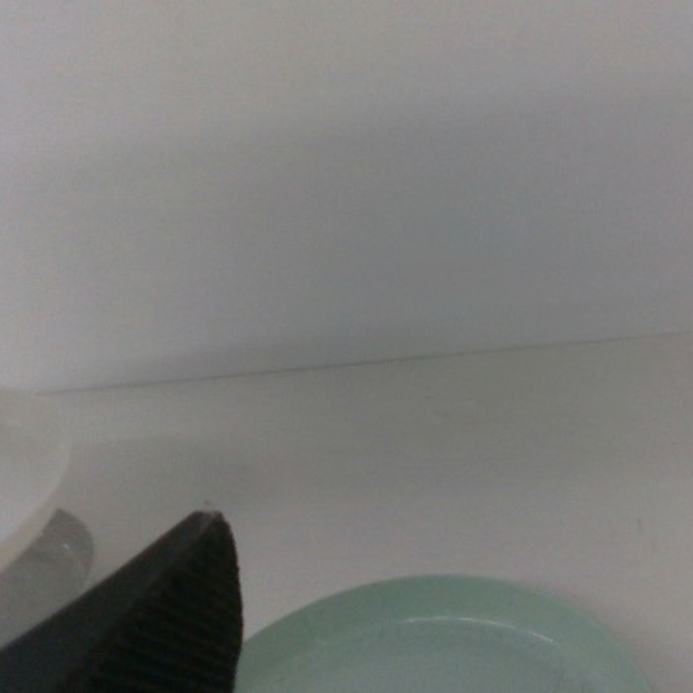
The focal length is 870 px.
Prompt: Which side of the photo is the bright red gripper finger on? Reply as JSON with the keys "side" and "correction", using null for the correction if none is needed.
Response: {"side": "left", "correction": "The gripper finger is black, not bright red."}

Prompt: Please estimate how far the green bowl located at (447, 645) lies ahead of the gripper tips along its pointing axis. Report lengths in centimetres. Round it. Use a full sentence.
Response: The forward distance from the fingertips along the tool axis to the green bowl located at (447, 645) is 21 centimetres.

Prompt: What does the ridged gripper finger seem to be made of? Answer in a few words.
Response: Rubber or plastic

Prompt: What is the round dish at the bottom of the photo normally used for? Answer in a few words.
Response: Holding or serving food

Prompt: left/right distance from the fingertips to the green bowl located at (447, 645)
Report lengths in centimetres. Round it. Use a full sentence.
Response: The lateral move that lines the hand up with the green bowl located at (447, 645) is 1 centimetre left.

